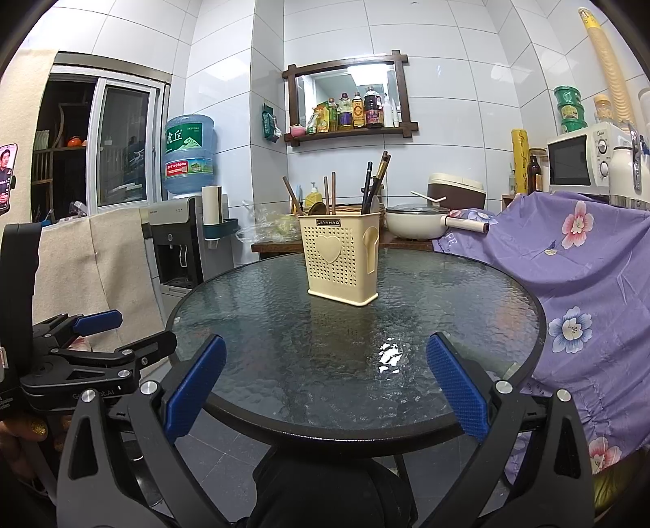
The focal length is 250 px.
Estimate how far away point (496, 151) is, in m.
1.079
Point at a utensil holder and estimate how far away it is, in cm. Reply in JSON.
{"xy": [341, 244], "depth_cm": 41.7}
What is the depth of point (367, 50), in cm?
111.6
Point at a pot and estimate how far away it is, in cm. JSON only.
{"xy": [409, 220], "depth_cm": 92.1}
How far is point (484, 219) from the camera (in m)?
0.795
